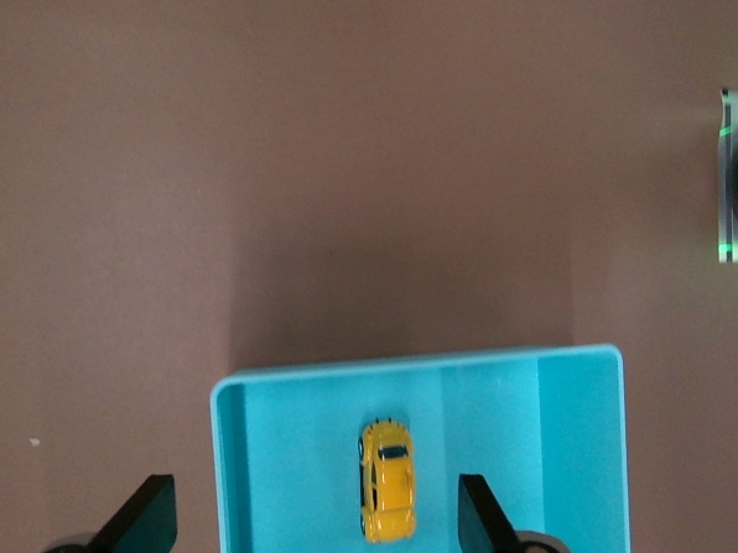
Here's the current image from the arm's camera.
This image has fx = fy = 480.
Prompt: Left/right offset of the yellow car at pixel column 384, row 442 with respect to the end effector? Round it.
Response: Probably 4 cm right.

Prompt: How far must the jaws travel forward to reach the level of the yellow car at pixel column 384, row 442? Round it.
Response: 23 cm in the pointing direction.

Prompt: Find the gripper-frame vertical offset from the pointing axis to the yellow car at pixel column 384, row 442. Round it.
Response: Shift 8 cm down.

